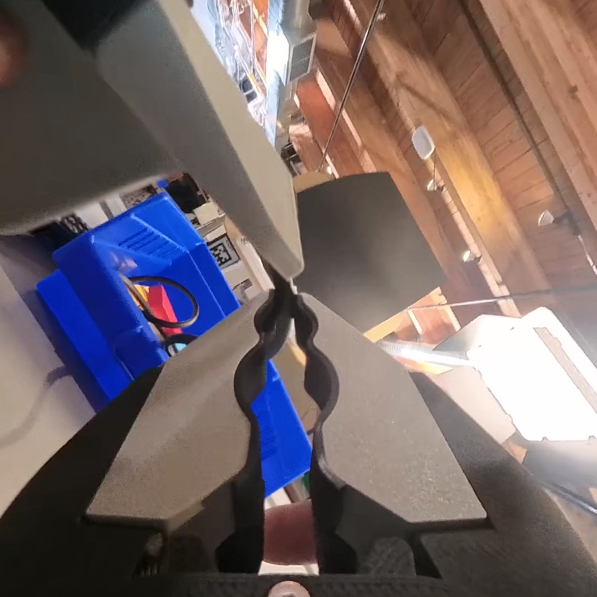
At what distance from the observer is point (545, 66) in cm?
246.2

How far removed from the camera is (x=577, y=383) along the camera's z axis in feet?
1.74

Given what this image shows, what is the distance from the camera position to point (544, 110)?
253.0cm

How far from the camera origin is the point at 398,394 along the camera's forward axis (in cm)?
8.9

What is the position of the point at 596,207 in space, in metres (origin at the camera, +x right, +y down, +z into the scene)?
(1.780, -0.522, 2.499)

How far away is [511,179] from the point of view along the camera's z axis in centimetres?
357.4

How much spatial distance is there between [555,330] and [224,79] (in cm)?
64.8

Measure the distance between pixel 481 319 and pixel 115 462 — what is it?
745 mm

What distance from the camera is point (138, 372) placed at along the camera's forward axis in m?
0.24

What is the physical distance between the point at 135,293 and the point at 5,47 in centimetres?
31.5

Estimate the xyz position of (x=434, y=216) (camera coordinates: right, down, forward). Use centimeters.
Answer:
(161.5, -94.4, 493.4)

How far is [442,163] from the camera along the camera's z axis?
12.072 feet

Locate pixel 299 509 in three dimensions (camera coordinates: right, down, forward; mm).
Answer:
(0, 68, 122)

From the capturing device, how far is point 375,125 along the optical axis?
497.5 centimetres

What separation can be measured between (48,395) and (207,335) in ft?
0.48

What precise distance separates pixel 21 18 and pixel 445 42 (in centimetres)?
420.9

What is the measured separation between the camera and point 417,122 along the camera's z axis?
3736 millimetres
